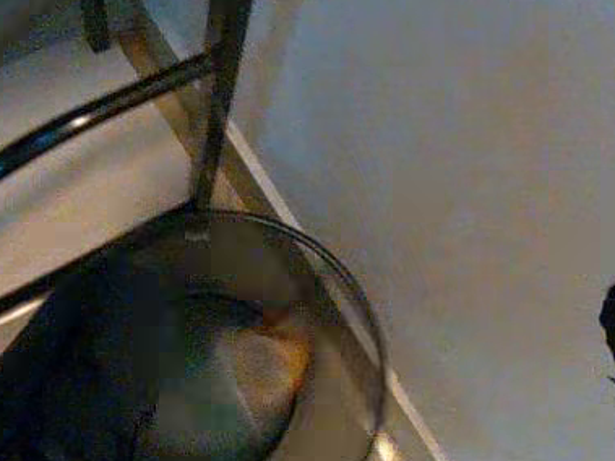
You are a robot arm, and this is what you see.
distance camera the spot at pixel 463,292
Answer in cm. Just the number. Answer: 46.7
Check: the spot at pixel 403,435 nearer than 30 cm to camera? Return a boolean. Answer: False
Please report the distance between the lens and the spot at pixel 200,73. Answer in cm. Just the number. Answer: 51.5
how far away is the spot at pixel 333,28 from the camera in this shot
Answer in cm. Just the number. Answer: 44.0
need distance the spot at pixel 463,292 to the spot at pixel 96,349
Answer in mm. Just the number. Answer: 414
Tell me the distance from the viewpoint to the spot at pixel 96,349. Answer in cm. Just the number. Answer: 7.7
